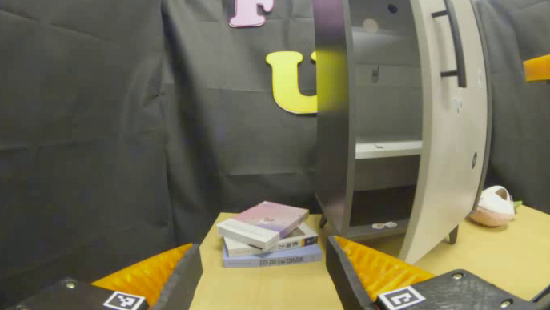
- can see the tall cabinet: Yes.
